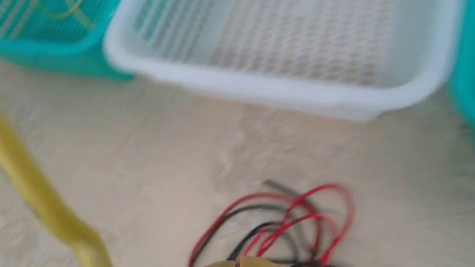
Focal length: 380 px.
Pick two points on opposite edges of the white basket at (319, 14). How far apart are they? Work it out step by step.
True size ≈ 26.6 cm
Opposite edges: (113, 17), (460, 17)
Size in the image = 460 − 113 = 347 px
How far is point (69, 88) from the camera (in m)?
0.453
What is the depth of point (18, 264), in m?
0.373
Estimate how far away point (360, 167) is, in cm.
32.3
